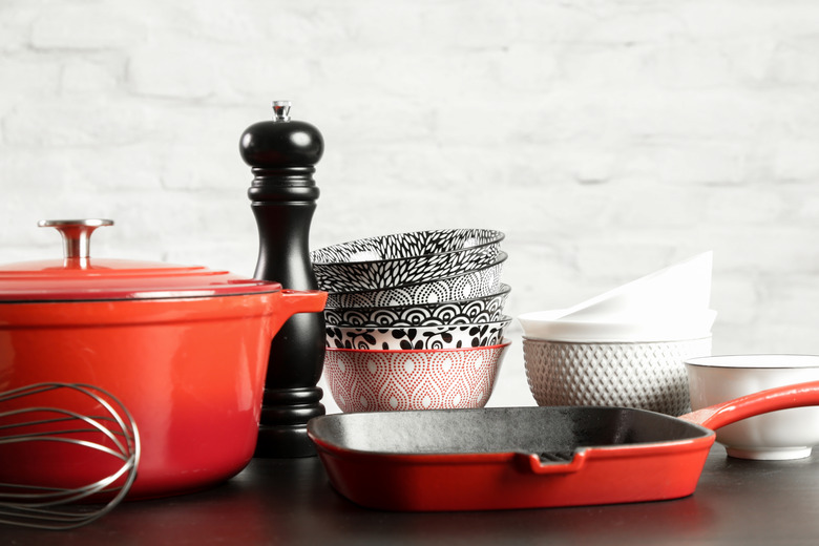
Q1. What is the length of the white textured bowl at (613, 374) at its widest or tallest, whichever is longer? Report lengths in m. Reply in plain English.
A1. I'd put the white textured bowl at (613, 374) at 0.151 metres.

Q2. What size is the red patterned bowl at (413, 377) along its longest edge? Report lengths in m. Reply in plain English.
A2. Estimated 0.140 metres.

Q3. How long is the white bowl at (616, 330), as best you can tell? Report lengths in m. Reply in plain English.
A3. Around 0.155 metres long.

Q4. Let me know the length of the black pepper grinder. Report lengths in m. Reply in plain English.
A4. 0.280 metres, roughly.

